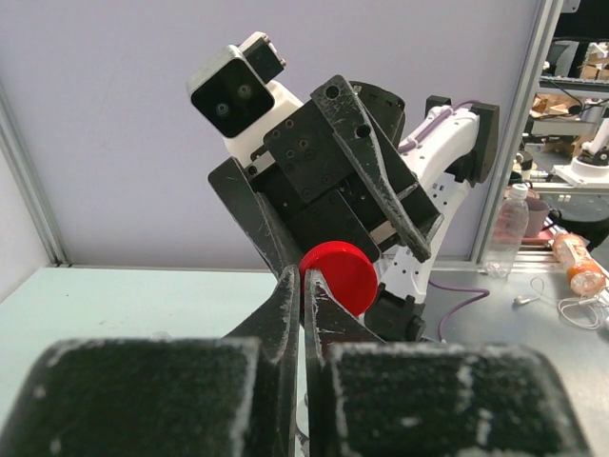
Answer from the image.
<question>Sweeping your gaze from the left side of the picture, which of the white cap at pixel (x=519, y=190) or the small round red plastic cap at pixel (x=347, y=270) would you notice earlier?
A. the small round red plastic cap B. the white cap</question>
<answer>A.</answer>
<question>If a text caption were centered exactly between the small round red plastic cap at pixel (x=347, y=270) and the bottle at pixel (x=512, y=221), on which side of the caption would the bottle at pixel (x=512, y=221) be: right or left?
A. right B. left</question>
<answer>A.</answer>
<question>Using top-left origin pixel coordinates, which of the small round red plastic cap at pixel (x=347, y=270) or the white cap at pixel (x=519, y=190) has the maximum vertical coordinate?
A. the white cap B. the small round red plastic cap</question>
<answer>B.</answer>
